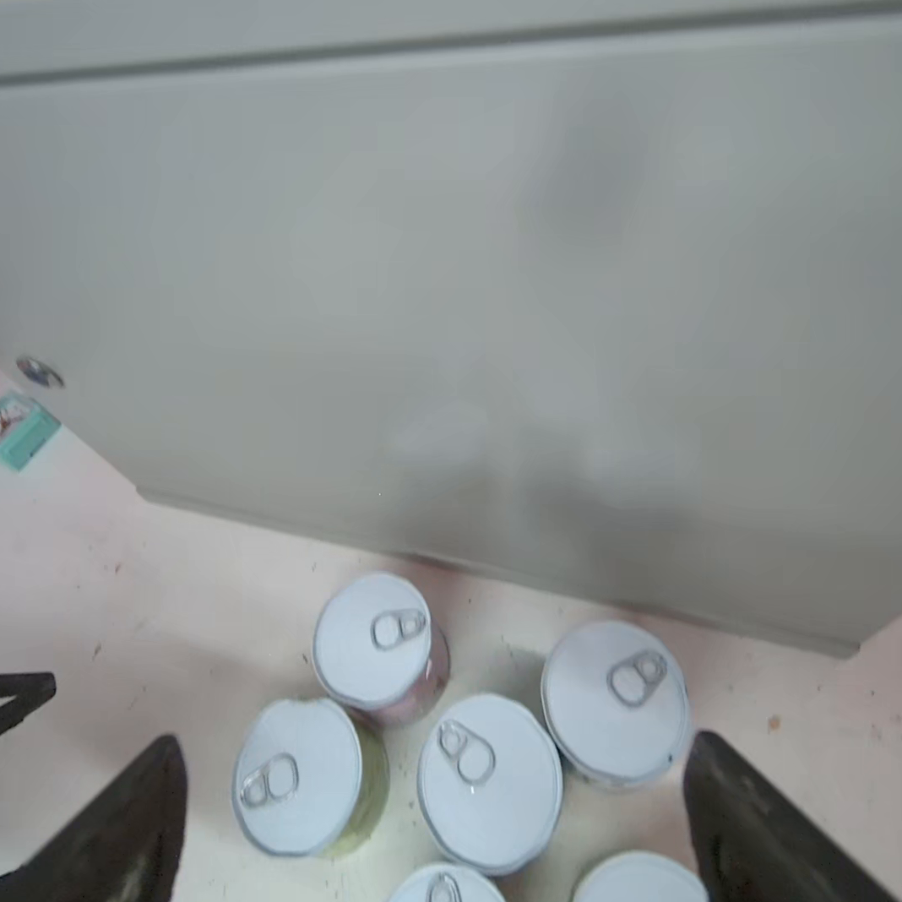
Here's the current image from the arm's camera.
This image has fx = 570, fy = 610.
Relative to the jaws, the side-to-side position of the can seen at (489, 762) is 3.5 centimetres to the right.
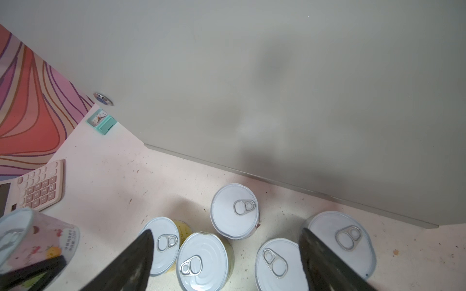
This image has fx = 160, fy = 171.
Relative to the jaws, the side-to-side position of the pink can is 20.6 centimetres to the left.
